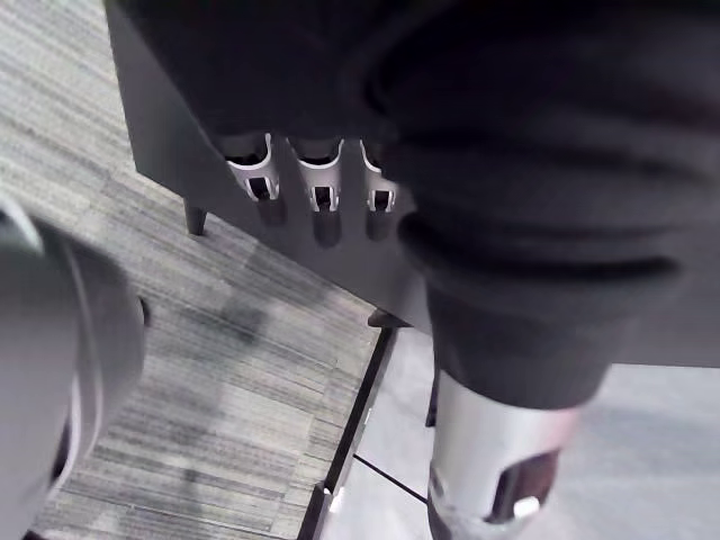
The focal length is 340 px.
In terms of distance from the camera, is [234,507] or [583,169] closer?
[583,169]

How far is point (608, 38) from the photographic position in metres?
0.039

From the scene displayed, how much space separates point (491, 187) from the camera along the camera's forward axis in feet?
0.178

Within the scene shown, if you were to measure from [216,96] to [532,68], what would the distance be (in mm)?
63

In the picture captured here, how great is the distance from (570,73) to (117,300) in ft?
0.491

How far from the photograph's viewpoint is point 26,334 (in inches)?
3.16

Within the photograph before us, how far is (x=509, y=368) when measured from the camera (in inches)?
2.93

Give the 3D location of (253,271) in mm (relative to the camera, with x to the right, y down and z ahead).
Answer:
(-226, -19, 662)

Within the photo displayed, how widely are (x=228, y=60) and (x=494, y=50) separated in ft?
0.164

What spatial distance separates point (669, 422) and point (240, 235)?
0.664 metres

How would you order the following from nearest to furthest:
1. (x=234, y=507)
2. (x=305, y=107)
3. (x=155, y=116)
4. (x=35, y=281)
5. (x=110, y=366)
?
(x=305, y=107)
(x=35, y=281)
(x=110, y=366)
(x=155, y=116)
(x=234, y=507)

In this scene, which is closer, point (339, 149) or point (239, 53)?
point (239, 53)

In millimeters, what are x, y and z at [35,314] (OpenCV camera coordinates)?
(-83, 8, 84)

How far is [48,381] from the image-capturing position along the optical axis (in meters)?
0.087

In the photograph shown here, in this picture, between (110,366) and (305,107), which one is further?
(110,366)

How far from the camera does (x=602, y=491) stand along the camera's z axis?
12.68 inches

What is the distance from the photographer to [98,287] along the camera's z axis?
11.6 cm

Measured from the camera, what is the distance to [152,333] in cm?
57.0

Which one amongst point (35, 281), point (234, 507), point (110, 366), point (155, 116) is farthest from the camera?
point (234, 507)

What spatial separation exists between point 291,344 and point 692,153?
68.8 cm

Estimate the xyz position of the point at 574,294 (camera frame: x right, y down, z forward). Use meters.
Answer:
(0.034, 0.002, 0.057)

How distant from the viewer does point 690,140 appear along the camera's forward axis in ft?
0.143
